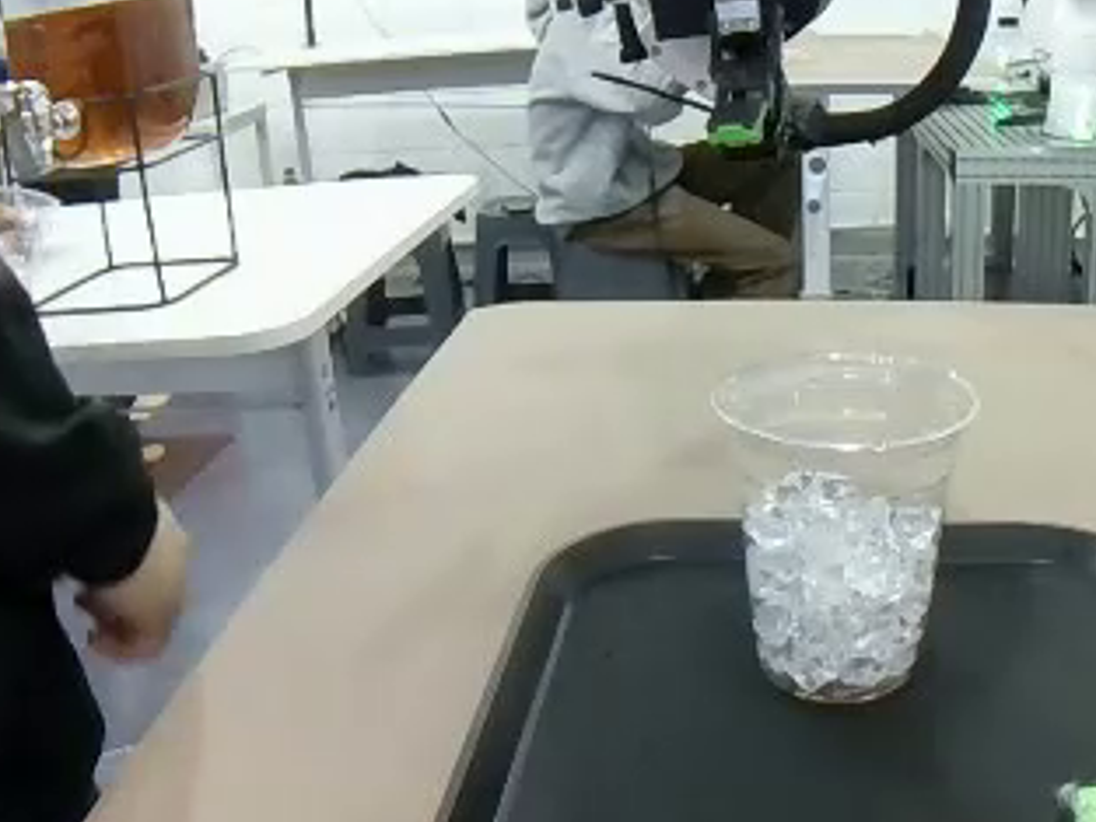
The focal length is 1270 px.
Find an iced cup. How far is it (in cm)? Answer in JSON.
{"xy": [835, 473], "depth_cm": 39.2}
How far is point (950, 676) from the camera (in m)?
0.461
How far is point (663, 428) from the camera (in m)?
0.695
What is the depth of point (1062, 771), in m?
0.407
